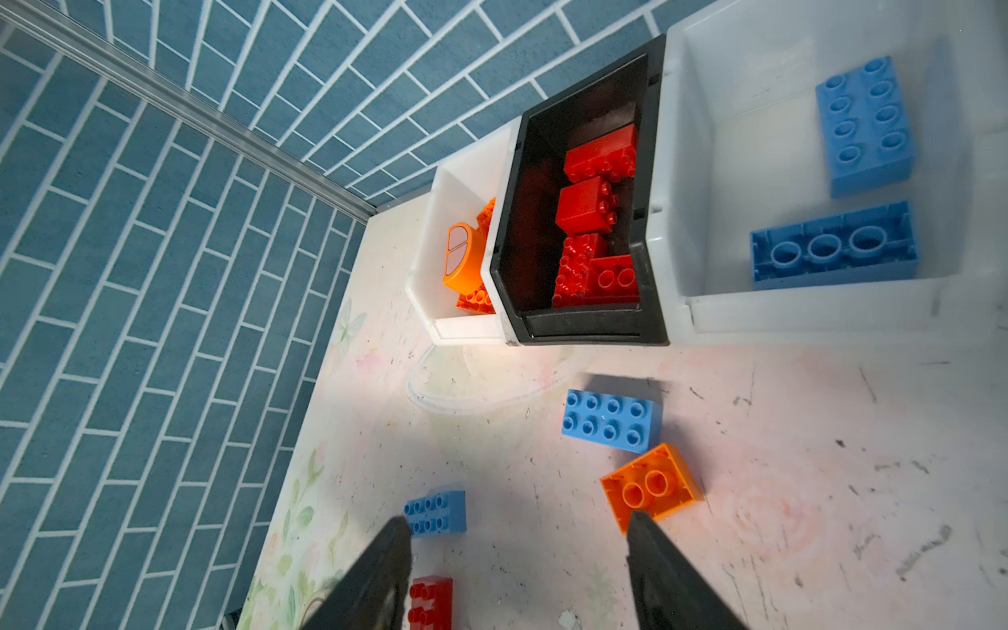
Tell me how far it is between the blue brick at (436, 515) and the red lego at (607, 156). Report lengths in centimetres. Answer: 32.5 centimetres.
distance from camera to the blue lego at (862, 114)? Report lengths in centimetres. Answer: 19.4 centimetres.
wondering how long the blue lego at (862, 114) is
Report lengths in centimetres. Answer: 6.7 centimetres.
